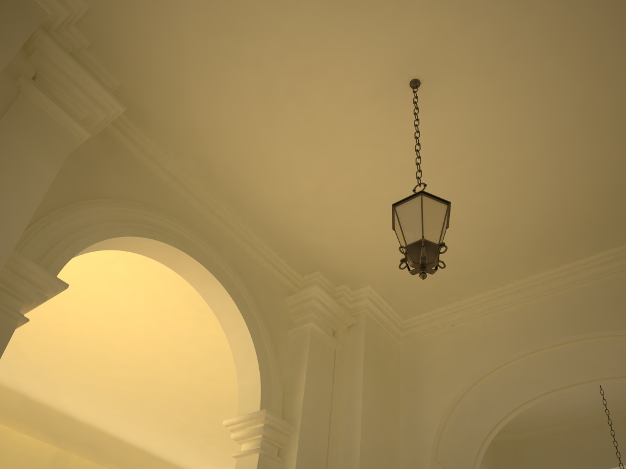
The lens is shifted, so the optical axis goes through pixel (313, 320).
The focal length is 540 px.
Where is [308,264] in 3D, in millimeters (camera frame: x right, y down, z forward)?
(-65, -786, 7545)

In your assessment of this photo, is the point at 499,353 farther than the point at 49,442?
No

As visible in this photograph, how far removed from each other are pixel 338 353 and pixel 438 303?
1742 mm

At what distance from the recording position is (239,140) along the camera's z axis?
236 inches

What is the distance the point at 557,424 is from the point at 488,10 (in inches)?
331

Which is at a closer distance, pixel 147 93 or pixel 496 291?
pixel 147 93

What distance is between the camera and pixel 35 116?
467cm

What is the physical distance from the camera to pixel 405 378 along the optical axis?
804 cm

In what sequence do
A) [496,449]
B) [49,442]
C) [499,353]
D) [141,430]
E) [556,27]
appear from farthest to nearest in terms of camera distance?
[49,442]
[141,430]
[496,449]
[499,353]
[556,27]

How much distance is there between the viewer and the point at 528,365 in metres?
7.32

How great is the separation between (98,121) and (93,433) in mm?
10164

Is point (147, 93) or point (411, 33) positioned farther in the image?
point (147, 93)

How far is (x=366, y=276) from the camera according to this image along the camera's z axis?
7.64 m

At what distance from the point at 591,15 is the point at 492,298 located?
3.79 metres

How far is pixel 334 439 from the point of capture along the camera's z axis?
6.76 meters

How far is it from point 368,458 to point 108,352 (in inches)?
232

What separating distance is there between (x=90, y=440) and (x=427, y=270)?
41.2 ft

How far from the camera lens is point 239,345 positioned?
6.64m

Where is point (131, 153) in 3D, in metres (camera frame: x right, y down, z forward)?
(-2.02, -1.85, 5.97)

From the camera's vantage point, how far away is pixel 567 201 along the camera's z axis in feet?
20.6

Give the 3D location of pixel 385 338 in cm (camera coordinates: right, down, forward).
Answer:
(110, 29, 812)

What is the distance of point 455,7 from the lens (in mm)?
4692

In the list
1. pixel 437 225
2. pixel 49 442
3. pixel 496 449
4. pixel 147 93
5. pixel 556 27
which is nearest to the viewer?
pixel 437 225
